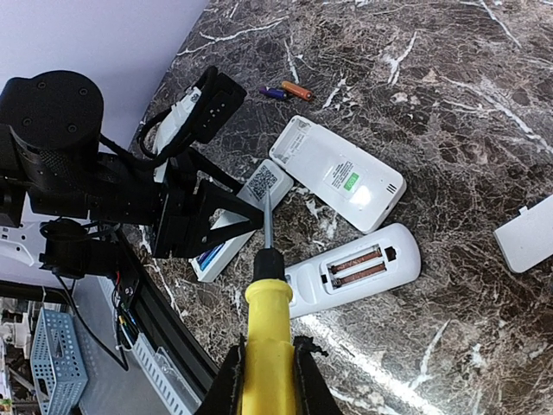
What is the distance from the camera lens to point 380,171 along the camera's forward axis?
21.8 cm

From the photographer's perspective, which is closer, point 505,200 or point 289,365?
point 289,365

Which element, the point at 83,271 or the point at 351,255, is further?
the point at 83,271

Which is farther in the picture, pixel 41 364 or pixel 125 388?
pixel 41 364

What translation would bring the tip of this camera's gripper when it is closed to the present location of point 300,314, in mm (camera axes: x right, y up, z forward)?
(26, -35, 139)

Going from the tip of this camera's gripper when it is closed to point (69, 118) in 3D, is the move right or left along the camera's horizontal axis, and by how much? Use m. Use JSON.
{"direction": "left", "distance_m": 0.107}

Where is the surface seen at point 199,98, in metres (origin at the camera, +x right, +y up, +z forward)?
(-0.048, 0.076, 0.193)

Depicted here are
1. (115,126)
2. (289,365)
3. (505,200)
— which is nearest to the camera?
(289,365)

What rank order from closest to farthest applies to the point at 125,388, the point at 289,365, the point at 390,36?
the point at 289,365, the point at 390,36, the point at 125,388

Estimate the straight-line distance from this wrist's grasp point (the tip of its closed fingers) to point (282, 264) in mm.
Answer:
38

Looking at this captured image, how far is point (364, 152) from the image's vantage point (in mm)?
231

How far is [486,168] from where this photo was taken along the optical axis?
0.181 metres

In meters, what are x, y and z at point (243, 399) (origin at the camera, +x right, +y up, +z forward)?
(-0.006, -0.047, 0.062)

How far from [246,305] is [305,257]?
0.082 meters

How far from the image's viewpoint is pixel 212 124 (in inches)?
8.21

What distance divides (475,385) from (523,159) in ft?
0.555

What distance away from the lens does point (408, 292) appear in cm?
20.1

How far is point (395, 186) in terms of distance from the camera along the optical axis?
20.9 cm

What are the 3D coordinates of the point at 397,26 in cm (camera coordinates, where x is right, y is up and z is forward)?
(13.6, 19.1, 25.0)

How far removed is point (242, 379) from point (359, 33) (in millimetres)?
334

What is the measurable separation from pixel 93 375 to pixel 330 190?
606mm

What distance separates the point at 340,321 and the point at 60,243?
1.281 ft

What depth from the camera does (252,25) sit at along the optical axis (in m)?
0.403

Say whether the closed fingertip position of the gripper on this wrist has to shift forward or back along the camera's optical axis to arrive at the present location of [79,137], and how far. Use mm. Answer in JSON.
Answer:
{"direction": "forward", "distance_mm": 36}

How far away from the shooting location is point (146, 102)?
0.597m

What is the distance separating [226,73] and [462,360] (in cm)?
44.3

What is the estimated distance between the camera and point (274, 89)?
0.323 m
